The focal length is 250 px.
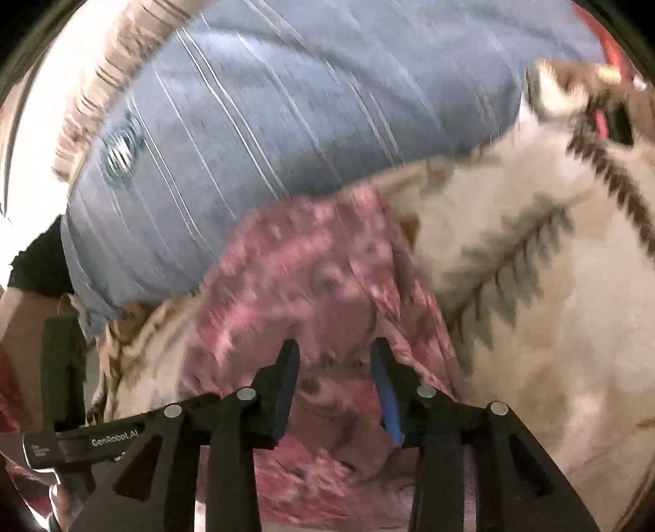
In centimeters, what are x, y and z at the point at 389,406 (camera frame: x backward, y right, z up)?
(-7.7, 2.0, -4.4)

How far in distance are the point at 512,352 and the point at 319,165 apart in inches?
11.79

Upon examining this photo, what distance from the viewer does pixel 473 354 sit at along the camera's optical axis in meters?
0.097

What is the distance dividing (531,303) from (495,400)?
0.049 metres

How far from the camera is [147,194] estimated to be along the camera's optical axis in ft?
1.024

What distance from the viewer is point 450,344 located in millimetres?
106

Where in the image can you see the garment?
(307, 266)

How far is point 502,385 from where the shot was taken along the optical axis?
7.9 cm

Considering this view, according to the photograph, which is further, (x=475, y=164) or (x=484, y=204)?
(x=475, y=164)

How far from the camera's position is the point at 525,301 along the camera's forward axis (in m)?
0.094

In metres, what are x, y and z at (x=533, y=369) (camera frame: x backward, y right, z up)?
(-0.074, 0.083, -0.038)

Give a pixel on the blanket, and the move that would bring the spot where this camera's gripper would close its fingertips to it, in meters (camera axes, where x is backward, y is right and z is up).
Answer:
(532, 327), offset (0.045, 0.089, 0.014)

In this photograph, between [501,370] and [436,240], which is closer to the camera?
[501,370]

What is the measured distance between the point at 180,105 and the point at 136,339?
0.464 metres

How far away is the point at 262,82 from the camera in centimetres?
23.2

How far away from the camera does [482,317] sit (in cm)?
10.5

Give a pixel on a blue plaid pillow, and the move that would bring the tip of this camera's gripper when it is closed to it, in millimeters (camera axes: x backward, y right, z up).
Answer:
(287, 123), offset (-135, -55, 227)

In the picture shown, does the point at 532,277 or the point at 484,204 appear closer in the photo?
the point at 532,277

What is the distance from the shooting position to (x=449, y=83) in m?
0.209

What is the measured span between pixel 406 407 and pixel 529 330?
0.224 ft
